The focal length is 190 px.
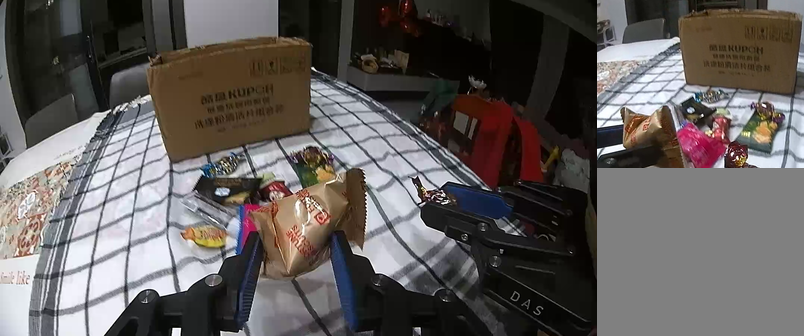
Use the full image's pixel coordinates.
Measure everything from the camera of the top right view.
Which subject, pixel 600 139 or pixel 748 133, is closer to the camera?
pixel 600 139

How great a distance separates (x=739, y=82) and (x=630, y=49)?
2.485ft

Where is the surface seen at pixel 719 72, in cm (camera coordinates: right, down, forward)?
(3.9, -2.4, 38.1)

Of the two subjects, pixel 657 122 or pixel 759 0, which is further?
pixel 759 0

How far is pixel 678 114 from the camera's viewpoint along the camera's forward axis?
0.307 meters

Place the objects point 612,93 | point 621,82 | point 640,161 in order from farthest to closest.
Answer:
1. point 621,82
2. point 612,93
3. point 640,161

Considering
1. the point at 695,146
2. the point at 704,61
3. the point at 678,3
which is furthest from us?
the point at 678,3

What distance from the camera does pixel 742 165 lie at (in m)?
0.108

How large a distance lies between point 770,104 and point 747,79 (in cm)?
10.3

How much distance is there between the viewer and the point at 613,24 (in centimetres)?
218.3

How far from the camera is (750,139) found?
0.241 metres

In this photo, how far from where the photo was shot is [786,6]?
1282 mm

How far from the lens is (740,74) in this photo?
14.29 inches

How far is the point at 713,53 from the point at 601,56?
2.896 feet

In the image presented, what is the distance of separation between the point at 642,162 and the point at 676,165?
0.030 meters

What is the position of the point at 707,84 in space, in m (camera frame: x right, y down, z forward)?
(0.015, 0.000, 0.409)

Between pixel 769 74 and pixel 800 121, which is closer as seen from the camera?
pixel 800 121

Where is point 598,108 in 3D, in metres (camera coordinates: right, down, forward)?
(-0.260, 0.043, 0.424)

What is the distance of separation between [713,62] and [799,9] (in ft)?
4.065

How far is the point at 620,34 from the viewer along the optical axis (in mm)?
2199

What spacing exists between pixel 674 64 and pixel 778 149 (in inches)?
17.06

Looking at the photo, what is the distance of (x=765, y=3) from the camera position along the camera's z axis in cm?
136.3

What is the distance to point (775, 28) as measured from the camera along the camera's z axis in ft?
0.964
